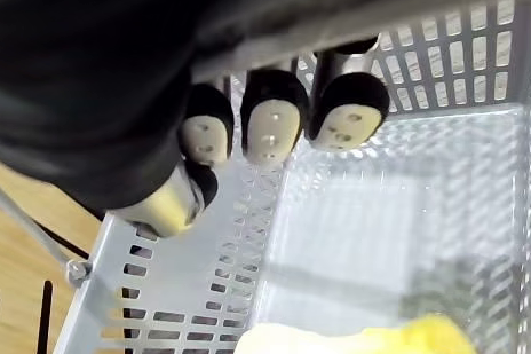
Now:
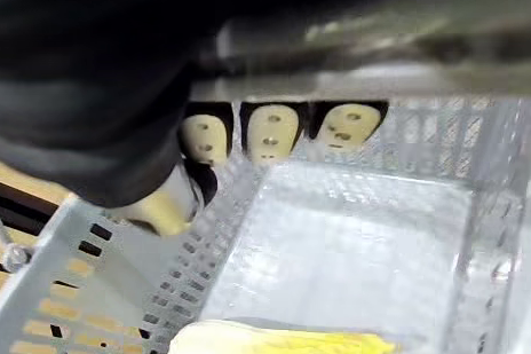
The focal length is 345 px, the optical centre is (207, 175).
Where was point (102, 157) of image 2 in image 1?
on the gripper
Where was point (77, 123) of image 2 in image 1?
on the gripper
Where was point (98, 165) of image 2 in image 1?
on the gripper
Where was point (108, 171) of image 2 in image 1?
on the gripper
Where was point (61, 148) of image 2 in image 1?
on the gripper
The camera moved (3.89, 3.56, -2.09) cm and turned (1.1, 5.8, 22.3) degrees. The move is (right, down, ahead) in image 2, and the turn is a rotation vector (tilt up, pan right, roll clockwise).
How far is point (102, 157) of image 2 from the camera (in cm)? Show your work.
Match in image 1: it moves with the camera, so can't triangulate
Depth by eye ≈ 6.6 cm
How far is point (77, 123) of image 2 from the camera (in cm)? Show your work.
Match in image 1: it moves with the camera, so can't triangulate
Depth by eye ≈ 5.8 cm
